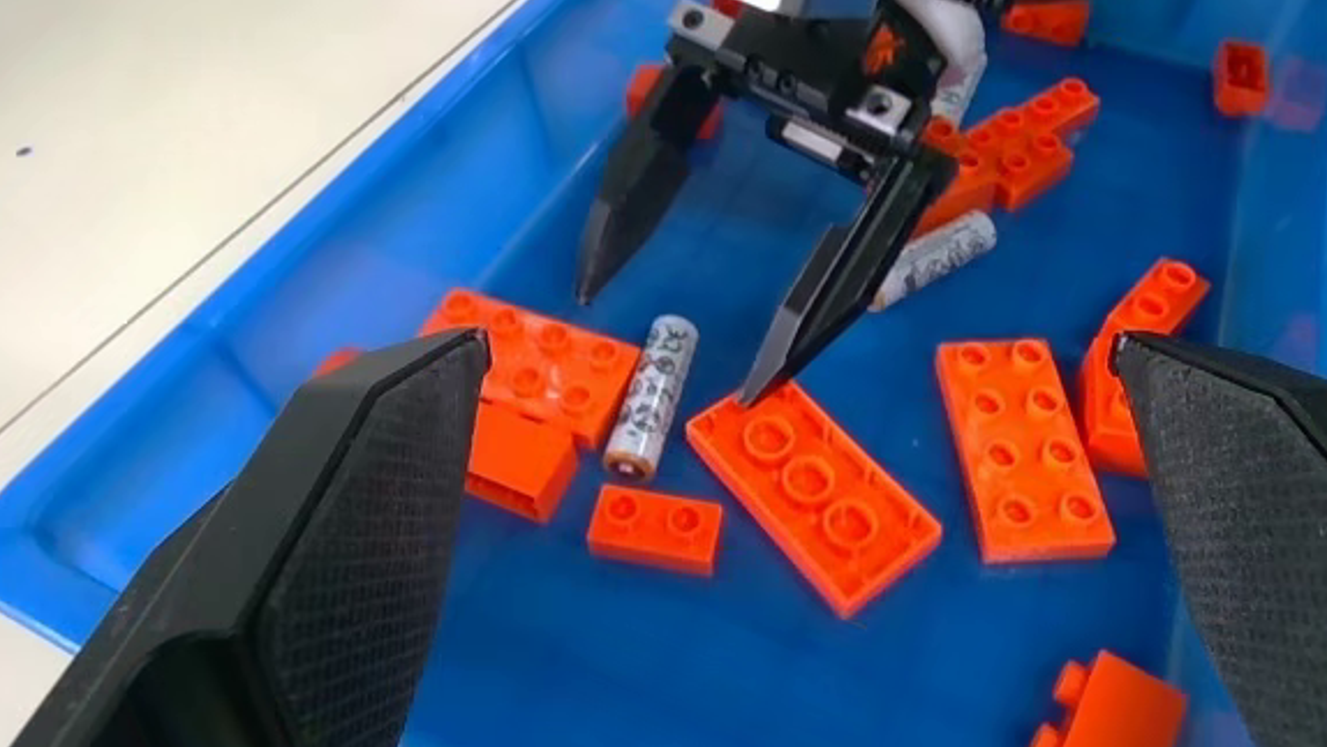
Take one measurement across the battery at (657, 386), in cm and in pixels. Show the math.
Actual span ≈ 4.6 cm
Endpoints: (624, 477), (683, 316)
Span in pixels = √((683 - 624)² + (477 - 316)²) = 171 px
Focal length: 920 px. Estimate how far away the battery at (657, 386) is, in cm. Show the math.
Depth = focal length · actual span / span in pixels = 920 · 4.6 / 171 = 24.7 cm
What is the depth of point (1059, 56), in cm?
33.7
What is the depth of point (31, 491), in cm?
16.8
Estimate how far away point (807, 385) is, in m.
0.247
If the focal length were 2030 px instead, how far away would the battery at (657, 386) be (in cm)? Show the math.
Depth = focal length · actual span / span in pixels = 2030 · 4.6 / 171 = 54.6 cm
